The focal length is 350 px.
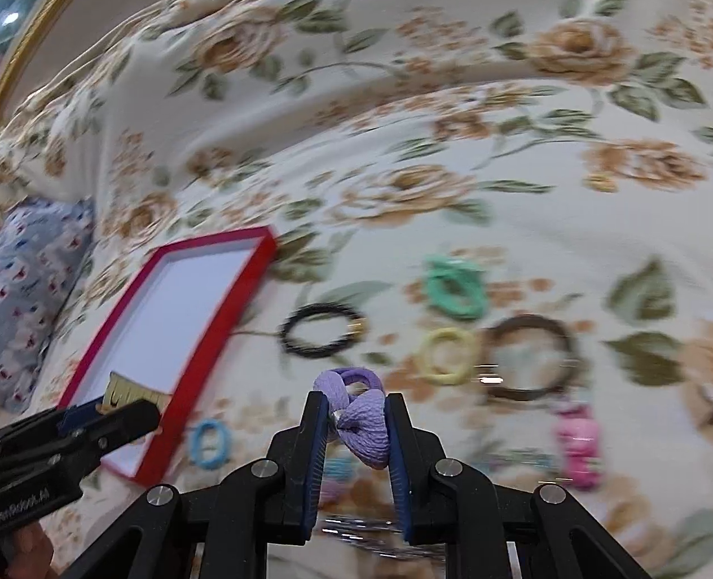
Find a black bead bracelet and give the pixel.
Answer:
(322,329)

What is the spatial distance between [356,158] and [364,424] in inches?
16.16

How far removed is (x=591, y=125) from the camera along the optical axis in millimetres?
329

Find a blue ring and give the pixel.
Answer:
[210, 442]

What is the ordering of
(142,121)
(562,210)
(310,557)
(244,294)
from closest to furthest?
(310,557), (562,210), (244,294), (142,121)

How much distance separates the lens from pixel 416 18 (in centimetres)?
42.6

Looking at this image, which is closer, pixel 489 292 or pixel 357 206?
pixel 489 292

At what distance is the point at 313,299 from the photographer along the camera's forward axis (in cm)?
29.4

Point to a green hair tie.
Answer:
(455, 284)

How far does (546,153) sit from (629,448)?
1.020 ft

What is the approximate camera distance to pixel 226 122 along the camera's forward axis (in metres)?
0.54

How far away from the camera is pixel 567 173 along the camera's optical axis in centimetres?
28.1

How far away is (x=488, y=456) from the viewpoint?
149 millimetres

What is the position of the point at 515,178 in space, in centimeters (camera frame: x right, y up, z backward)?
(15.5, 11.0, -30.2)

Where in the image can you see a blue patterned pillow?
(23, 287)

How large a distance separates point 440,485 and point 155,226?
0.70 m

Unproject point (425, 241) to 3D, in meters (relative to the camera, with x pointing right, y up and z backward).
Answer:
(0.058, 0.041, -0.286)

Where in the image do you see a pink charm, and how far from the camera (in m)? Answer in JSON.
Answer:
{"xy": [579, 453], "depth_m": 0.122}

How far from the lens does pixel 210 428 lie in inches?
8.95

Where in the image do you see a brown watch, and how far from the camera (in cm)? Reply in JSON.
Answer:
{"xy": [528, 357], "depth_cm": 18.1}

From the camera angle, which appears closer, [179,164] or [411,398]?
[411,398]

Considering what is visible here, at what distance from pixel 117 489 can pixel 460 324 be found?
0.31 meters

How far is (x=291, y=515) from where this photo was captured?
62mm
